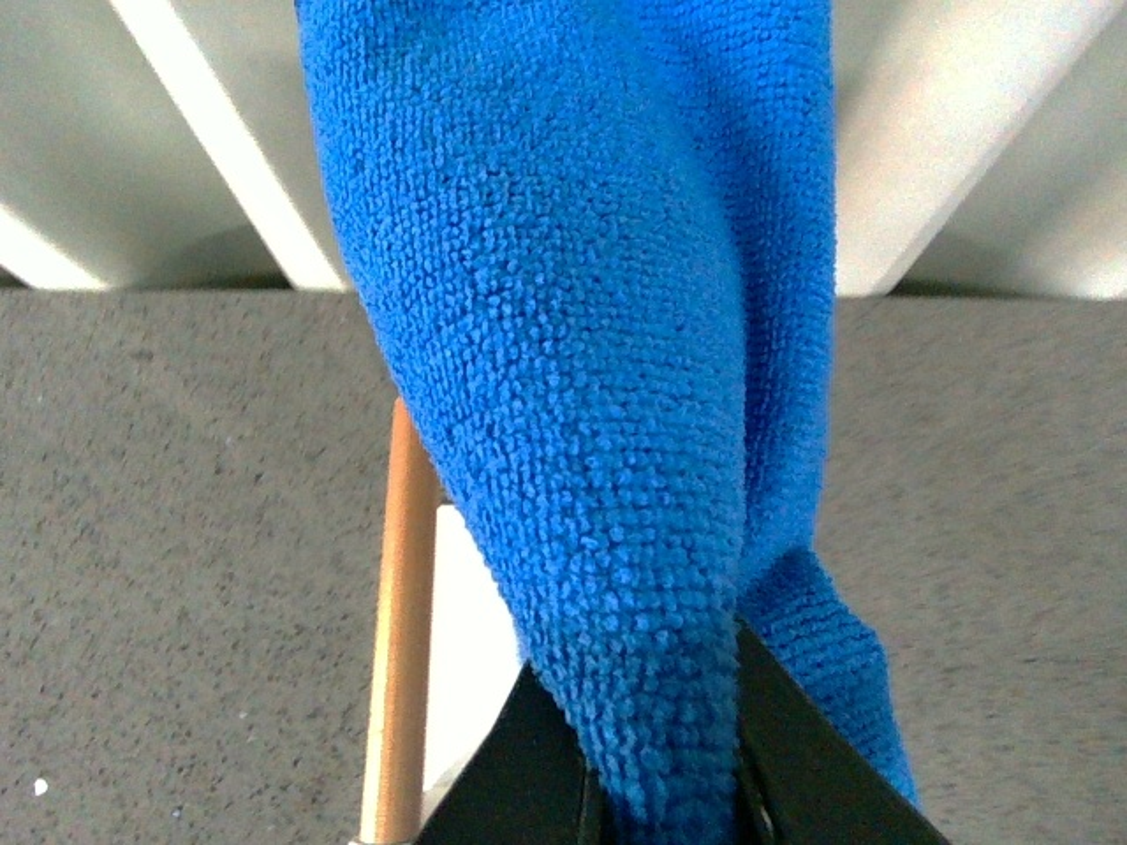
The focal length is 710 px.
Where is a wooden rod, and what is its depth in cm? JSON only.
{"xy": [402, 617], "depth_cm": 17.3}
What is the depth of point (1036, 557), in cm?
32.8
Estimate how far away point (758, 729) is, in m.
0.066
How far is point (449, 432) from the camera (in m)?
0.081
